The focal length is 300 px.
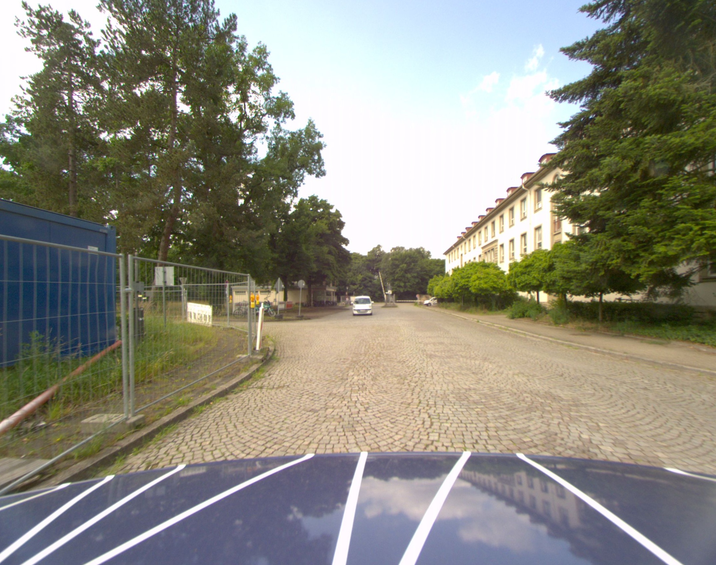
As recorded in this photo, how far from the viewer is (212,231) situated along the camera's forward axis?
2805 centimetres

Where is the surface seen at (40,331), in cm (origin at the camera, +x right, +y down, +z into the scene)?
(-559, 89, 545)

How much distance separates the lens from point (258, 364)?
677 cm

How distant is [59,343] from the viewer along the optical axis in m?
5.73

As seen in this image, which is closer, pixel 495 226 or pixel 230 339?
pixel 230 339

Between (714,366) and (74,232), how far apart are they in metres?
14.3

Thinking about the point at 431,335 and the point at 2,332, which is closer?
the point at 2,332

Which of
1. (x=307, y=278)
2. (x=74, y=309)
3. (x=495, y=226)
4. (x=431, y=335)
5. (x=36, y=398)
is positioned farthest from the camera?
(x=307, y=278)

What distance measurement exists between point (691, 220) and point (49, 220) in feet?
43.9

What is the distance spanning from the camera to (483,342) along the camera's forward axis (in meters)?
11.0

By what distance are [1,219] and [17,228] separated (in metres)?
0.26

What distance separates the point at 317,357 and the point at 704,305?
15.9 metres

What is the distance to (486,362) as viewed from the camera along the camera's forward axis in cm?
773

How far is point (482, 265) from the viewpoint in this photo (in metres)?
29.8

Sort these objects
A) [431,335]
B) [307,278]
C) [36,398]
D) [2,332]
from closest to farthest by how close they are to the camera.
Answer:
[36,398], [2,332], [431,335], [307,278]

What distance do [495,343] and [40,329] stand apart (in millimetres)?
12129

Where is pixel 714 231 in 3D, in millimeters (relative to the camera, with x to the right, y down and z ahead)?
(7835, -1099, 6580)

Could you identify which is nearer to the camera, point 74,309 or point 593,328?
point 74,309

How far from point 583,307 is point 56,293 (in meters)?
22.8

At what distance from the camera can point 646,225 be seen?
8.27m

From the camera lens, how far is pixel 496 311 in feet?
87.2

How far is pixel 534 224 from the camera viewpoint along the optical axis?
27.5 meters

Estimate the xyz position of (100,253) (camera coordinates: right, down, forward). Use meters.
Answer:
(-5.48, -0.59, 6.66)
